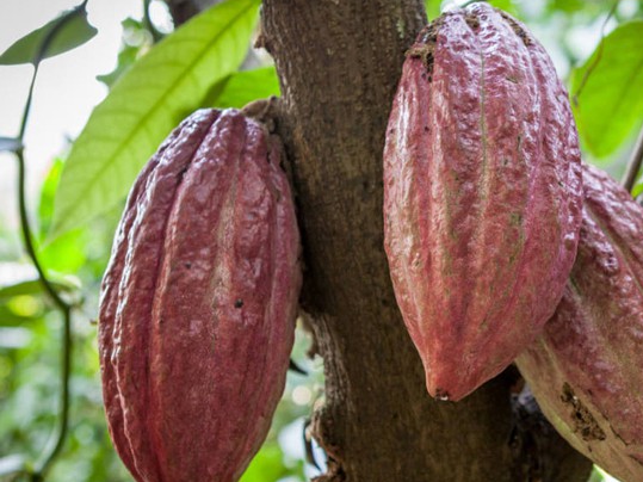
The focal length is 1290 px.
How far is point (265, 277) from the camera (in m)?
0.493
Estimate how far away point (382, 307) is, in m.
0.523
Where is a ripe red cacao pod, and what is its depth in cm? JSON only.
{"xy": [199, 314], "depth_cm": 47.8}
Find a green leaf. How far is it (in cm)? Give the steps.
Pixel: (148, 107)
Endpoints: (53, 234), (246, 0)
Apparent size = sqrt((246 - 53)**2 + (234 - 0)**2) = 303 px
True size ~ 15.3 cm
Distance from the camera = focal length * true size / apparent size = 1290 * 15.3 / 303 = 65.1 cm
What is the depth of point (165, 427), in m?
0.470
